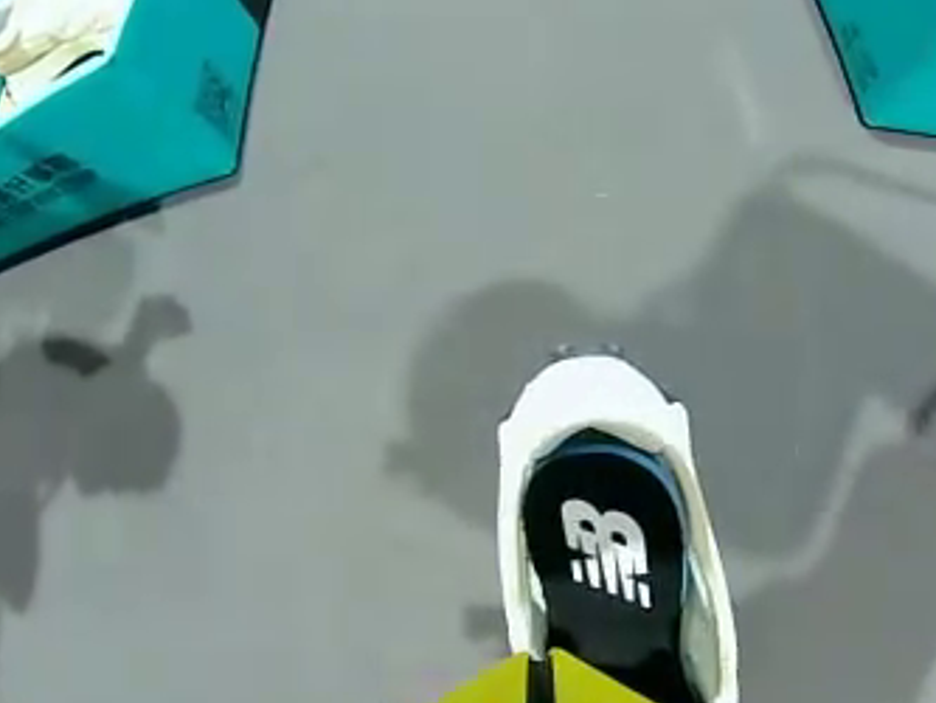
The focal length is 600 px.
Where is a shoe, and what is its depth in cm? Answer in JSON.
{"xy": [614, 577], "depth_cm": 22.4}
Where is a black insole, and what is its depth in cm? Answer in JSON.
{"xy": [600, 516], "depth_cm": 20.8}
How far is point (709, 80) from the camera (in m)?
0.301
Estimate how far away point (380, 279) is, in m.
0.312
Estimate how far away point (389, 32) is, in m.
0.320
